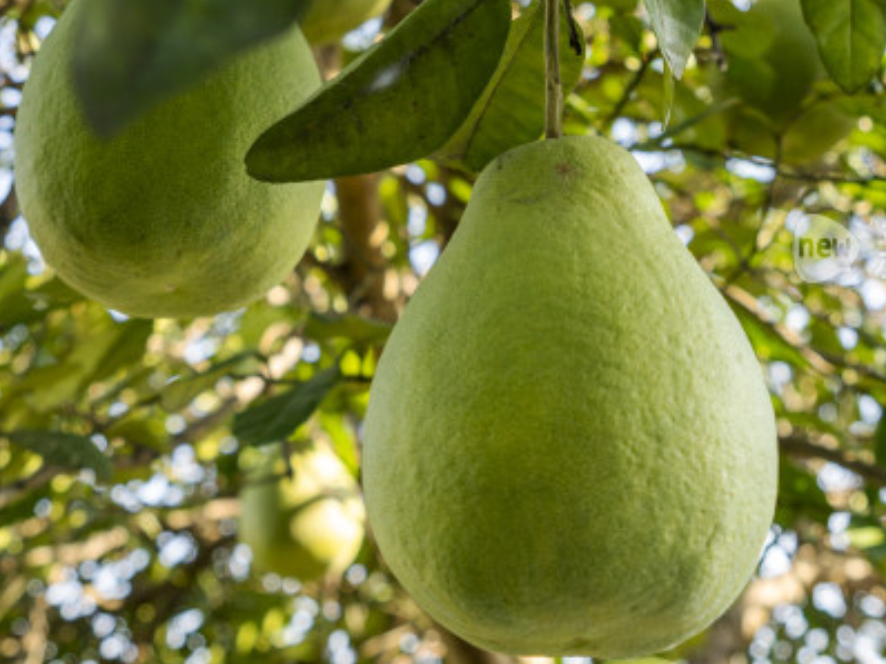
How wide is the green pomelo fruit near x=568, y=420 from the gripper's point of view? In centimeters, please. Leave out the unit.

14.7

